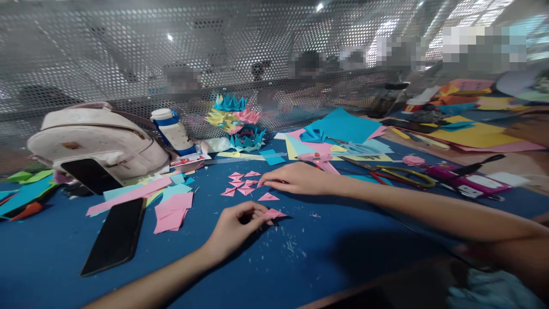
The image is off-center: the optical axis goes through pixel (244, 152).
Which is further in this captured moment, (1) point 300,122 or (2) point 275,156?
(1) point 300,122

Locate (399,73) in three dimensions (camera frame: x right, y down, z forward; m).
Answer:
(0.652, -0.440, 0.559)

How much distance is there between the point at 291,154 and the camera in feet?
1.51

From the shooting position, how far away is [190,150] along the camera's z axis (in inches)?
20.83

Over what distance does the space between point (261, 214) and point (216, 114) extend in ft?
1.31

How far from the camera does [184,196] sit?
0.35 meters

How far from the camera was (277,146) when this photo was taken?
0.52 metres

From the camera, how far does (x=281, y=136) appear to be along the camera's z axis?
0.58m

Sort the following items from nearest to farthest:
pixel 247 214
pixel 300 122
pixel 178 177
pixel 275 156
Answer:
pixel 247 214, pixel 178 177, pixel 275 156, pixel 300 122

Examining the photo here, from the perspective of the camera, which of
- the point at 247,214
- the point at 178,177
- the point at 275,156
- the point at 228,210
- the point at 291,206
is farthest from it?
the point at 275,156

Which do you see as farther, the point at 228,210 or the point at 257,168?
the point at 257,168

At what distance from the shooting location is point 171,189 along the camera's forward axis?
376 mm

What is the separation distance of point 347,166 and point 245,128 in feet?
1.23

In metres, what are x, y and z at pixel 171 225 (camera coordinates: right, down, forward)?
(-0.159, 0.211, 0.288)

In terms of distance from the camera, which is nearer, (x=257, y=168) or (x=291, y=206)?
(x=291, y=206)

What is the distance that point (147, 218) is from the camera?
310 mm

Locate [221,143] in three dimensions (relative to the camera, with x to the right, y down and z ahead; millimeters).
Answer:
(-94, -45, 536)

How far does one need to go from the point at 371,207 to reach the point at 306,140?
32.5cm

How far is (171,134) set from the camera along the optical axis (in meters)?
0.45

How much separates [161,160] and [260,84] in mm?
570

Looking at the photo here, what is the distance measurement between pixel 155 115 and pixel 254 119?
1.009 feet

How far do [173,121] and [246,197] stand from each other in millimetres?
383

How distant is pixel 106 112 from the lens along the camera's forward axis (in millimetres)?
345
